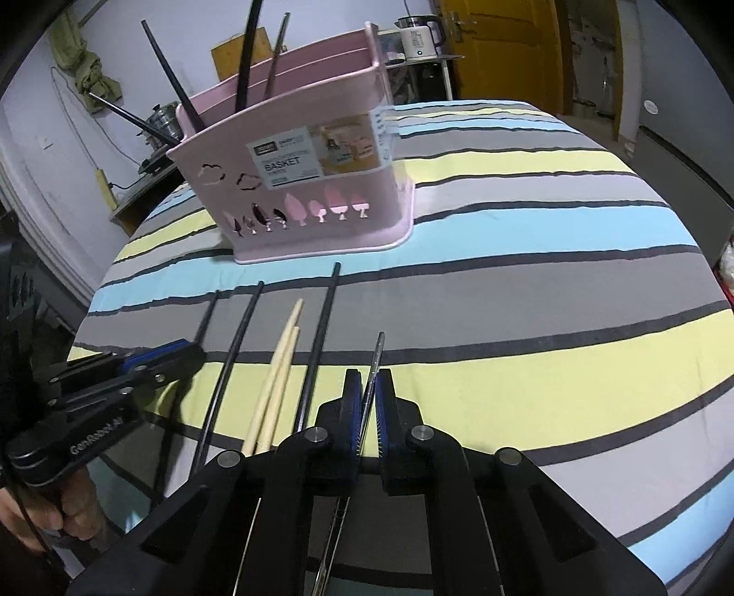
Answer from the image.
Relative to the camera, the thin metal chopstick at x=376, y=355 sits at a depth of 13.3 cm.
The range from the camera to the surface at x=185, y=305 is 19.8 cm.
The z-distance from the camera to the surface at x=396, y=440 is 7.6 cm.
